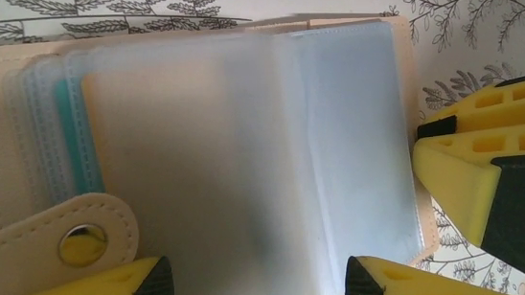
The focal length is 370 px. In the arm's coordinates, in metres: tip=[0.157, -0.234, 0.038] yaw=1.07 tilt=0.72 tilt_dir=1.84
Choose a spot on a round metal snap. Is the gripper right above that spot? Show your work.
Round metal snap: at (83, 244)
Going straight down, the gripper lands at: (229, 258)
Gap right in the picture ≈ -0.040 m
Gap up in the picture ≈ 0.011 m
Picture right, in the arm's axes = (cos(yaw), sin(yaw)) = (cos(1.07), sin(1.07)) = (0.480, 0.877)
Picture up, in the arm's axes = (-sin(yaw), cos(yaw)) = (-0.877, 0.480)
Move = gap right * picture right + gap up * picture up = -0.040 * (0.480, 0.877) + 0.011 * (-0.877, 0.480) = (-0.029, -0.030) m
Target = tip + move = (0.157, -0.234) + (-0.029, -0.030) = (0.128, -0.264) m
Distance to move = sqrt((-0.029)^2 + (-0.030)^2) = 0.042 m
Lined up (within 0.02 m)? 0.042 >= 0.02, so no
